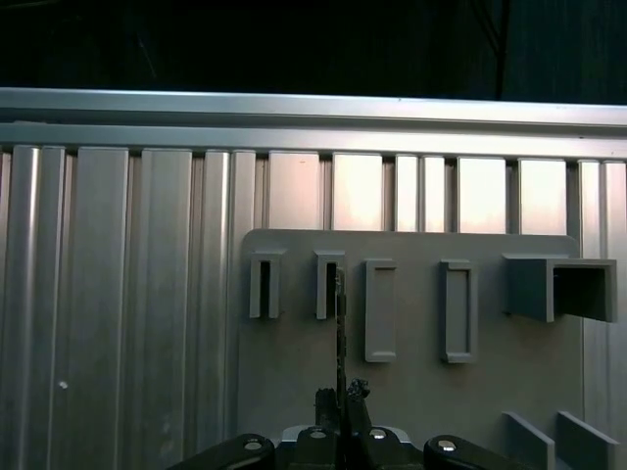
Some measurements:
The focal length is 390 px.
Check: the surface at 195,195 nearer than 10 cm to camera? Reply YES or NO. NO
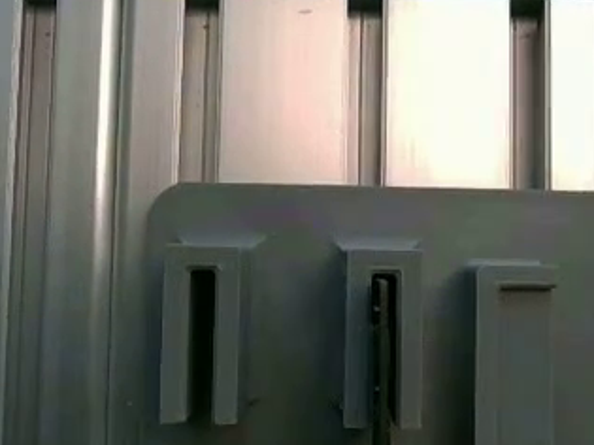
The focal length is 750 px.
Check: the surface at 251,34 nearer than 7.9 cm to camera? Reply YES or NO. NO
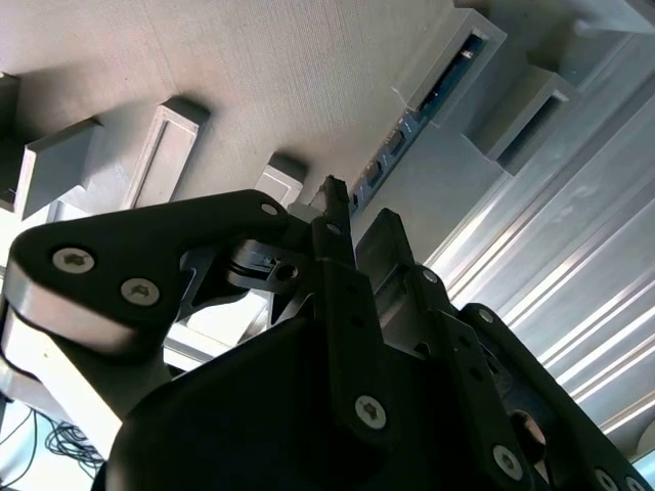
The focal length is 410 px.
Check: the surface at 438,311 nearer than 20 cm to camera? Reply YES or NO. YES
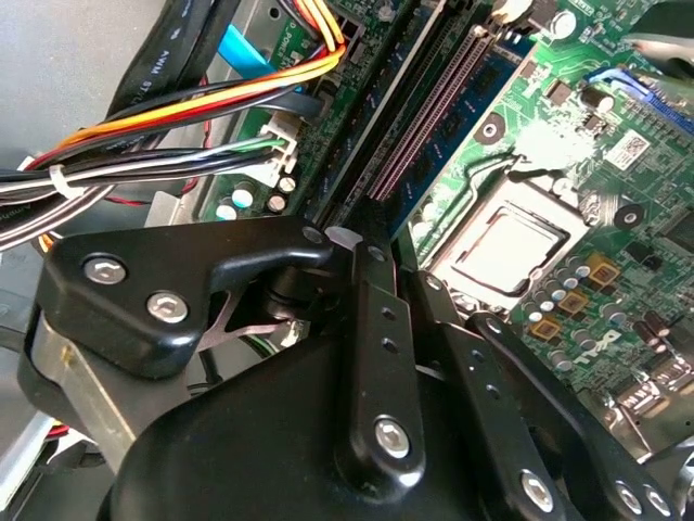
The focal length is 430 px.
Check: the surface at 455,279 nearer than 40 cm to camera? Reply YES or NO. YES
